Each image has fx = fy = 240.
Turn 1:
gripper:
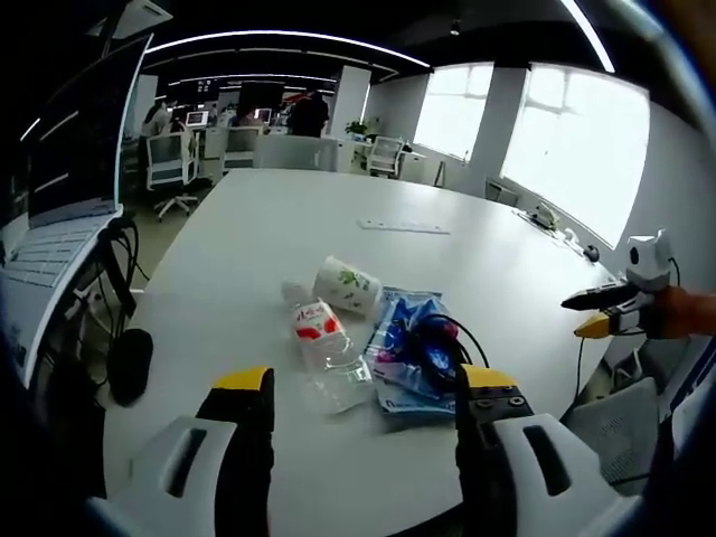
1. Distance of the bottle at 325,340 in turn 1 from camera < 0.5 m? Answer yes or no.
yes
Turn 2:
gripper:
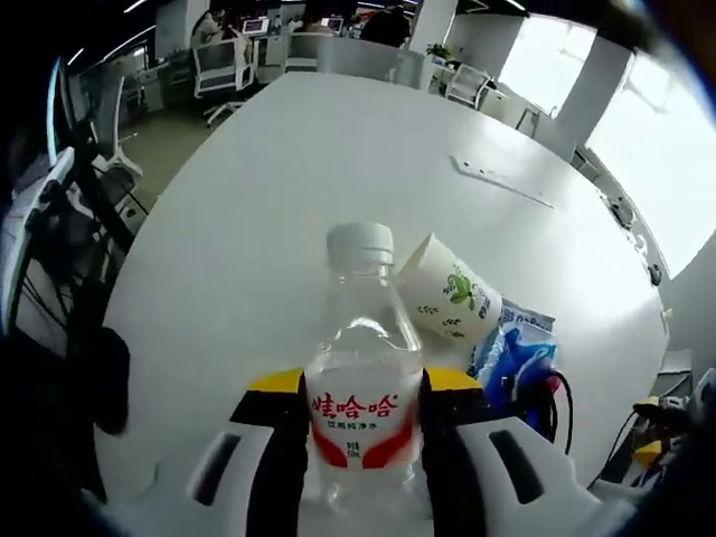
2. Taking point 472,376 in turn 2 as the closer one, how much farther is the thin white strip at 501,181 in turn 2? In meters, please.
around 0.23 m
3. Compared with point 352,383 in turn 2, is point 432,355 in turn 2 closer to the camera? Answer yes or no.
no
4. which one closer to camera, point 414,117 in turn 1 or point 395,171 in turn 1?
point 395,171 in turn 1
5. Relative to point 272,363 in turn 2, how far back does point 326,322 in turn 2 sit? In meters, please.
around 0.03 m
